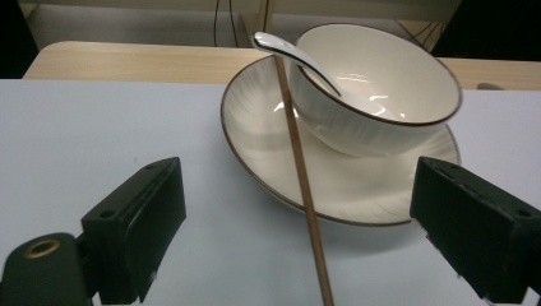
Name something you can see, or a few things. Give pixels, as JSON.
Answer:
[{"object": "chopstick", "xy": [300, 166]}]

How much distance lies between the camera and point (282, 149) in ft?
0.679

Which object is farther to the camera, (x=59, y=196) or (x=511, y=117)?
(x=511, y=117)

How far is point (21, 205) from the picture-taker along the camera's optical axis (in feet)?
0.536

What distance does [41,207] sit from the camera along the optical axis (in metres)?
0.164

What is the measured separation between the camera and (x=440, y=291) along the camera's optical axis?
16.7cm

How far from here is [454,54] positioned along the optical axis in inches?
42.09

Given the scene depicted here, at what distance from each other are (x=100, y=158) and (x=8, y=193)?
0.170 feet

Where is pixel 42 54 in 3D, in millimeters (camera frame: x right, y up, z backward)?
(-236, 103, -284)

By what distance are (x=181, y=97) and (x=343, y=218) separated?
0.551 ft

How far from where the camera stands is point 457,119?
0.907 ft

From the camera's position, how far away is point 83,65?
282mm

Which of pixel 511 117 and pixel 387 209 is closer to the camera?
pixel 387 209

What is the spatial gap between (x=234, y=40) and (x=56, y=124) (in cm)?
119.5

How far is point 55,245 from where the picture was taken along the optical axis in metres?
0.063

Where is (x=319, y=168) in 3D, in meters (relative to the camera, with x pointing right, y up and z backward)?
(0.036, -0.011, -0.203)

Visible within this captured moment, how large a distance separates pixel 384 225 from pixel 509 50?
3.730 feet

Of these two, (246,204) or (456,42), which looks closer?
(246,204)
